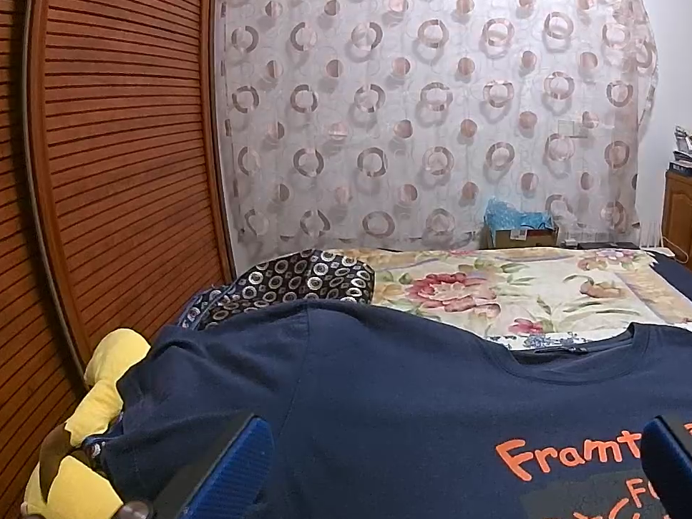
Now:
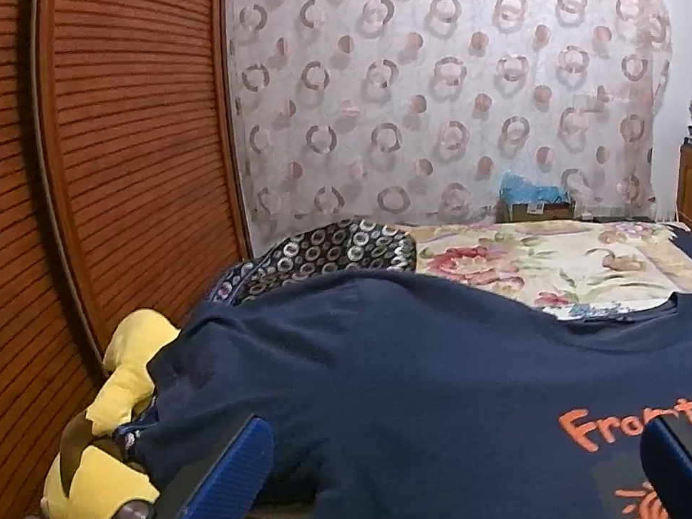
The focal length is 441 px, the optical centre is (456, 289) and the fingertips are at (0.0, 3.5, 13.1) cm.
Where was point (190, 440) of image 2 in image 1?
[151, 450]
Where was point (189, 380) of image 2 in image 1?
[151, 398]
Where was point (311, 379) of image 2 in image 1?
[260, 401]
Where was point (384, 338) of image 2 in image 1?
[328, 367]
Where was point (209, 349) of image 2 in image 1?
[170, 371]
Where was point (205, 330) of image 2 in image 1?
[168, 353]
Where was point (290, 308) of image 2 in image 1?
[247, 334]
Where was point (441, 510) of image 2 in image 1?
out of view
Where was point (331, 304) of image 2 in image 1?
[283, 332]
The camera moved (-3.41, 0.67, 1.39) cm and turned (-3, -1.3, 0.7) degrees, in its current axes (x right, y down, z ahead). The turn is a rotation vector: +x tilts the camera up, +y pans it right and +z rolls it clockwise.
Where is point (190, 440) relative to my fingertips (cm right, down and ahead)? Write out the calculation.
In image 1: (151, 450)
Lens distortion: too large to triangulate
Estimated depth ≈ 19.2 cm
Right of the camera ≈ -14.0 cm
Down from the camera ≈ 8.0 cm
Offset = (right, down, depth) - fingertips = (-14.0, 8.0, 19.2) - (0.0, 3.5, 13.1) = (-14.0, 4.5, 6.1) cm
If I closed now, would that point be between the fingertips? no
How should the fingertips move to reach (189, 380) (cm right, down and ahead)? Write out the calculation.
In image 1: (151, 398)
Lens distortion: too large to triangulate
Estimated depth ≈ 23.8 cm
Right of the camera ≈ -16.9 cm
Down from the camera ≈ 5.8 cm
Offset = (right, down, depth) - fingertips = (-16.9, 5.8, 23.8) - (0.0, 3.5, 13.1) = (-16.9, 2.3, 10.7) cm
If I closed now, would that point be between the fingertips? no
